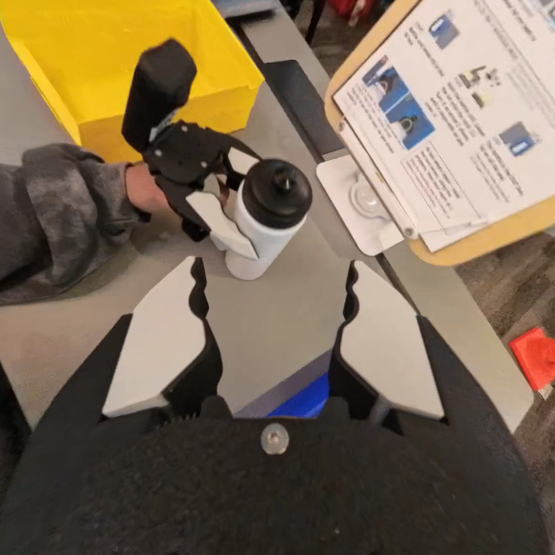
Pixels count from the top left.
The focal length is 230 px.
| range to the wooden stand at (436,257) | 35.1 cm |
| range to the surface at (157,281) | 35.2 cm |
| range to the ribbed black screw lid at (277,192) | 20.2 cm |
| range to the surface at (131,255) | 35.0 cm |
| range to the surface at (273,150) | 47.7 cm |
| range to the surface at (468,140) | 29.8 cm |
